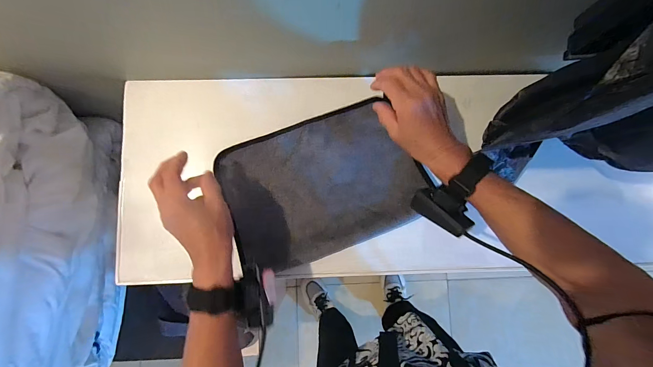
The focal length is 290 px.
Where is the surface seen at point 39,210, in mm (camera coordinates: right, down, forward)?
(-399, 38, 408)

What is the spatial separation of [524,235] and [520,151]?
171mm

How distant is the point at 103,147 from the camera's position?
0.574 metres

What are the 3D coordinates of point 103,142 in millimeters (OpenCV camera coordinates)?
(-438, -80, 576)

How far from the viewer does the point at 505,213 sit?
297 millimetres

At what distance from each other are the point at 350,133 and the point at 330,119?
37mm

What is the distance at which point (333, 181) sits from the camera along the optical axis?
429mm

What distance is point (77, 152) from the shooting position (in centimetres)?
43.7

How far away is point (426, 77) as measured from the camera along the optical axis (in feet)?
1.161

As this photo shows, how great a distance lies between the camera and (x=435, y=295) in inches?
43.73

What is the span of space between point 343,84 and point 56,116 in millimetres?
432

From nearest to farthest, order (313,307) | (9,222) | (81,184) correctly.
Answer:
1. (9,222)
2. (81,184)
3. (313,307)

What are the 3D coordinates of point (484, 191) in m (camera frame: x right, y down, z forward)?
(0.169, 0.009, 0.313)

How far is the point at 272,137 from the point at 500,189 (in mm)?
303

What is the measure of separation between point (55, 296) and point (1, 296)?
0.073 m

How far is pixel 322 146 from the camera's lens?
0.426m

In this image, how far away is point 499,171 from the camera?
41.8 centimetres

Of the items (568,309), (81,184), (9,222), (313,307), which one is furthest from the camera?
(313,307)

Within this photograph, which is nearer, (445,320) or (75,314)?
(75,314)

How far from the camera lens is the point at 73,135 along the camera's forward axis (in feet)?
1.436

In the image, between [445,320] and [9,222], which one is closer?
[9,222]

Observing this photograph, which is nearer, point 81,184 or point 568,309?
point 568,309

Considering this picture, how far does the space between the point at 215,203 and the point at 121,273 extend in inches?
8.65
